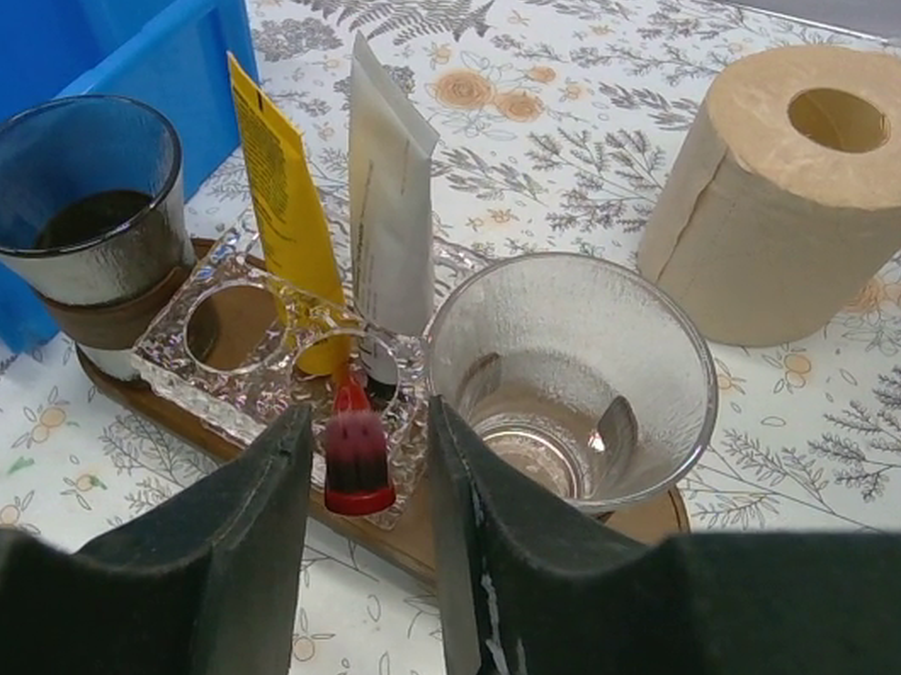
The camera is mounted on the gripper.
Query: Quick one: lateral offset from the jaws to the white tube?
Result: Right 0.2 inches
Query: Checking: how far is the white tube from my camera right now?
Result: About 7.1 inches
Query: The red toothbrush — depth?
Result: About 5.2 inches
